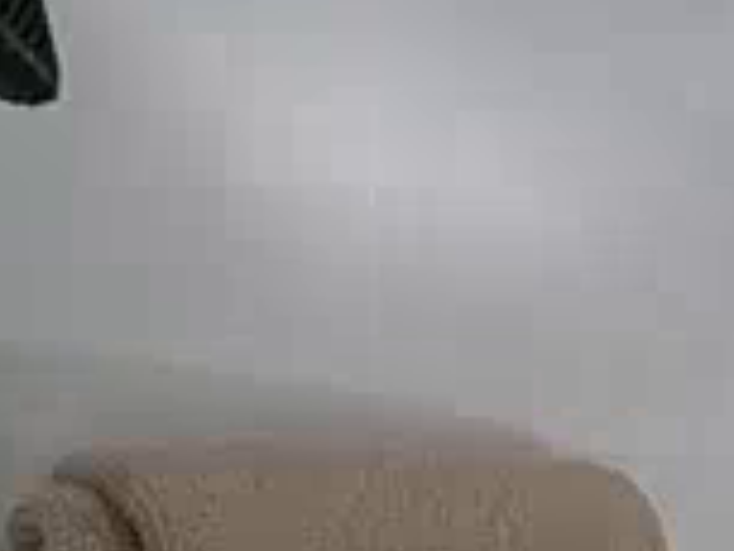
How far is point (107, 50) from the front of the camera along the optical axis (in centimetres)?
26.9

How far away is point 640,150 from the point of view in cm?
39.9

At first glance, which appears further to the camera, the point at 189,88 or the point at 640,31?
the point at 640,31

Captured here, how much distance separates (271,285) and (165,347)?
36 mm

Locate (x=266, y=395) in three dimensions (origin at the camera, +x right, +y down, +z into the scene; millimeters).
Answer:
(-25, 31, 268)

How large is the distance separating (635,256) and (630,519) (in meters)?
0.120

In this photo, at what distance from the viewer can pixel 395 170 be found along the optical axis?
1.043ft

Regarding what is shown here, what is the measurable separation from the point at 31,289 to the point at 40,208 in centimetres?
2.0

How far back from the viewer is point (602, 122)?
15.31 inches

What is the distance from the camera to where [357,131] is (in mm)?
312

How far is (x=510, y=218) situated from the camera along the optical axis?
1.126 ft

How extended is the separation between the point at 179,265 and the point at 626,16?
237mm

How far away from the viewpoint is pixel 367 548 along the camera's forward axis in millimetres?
238

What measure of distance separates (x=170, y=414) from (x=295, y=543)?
0.048 metres

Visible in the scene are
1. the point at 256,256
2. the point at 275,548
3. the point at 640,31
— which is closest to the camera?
the point at 275,548

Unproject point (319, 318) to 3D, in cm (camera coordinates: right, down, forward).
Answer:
(-1.2, 1.2, 28.6)

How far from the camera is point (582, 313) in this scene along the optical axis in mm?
354

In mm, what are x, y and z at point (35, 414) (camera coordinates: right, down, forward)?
(-71, 31, 232)

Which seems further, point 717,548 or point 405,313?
point 717,548

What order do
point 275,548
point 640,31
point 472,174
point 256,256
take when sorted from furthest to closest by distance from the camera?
point 640,31 > point 472,174 > point 256,256 > point 275,548

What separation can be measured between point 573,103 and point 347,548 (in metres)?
0.208

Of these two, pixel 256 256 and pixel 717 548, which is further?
pixel 717 548

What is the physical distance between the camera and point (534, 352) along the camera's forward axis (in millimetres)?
334
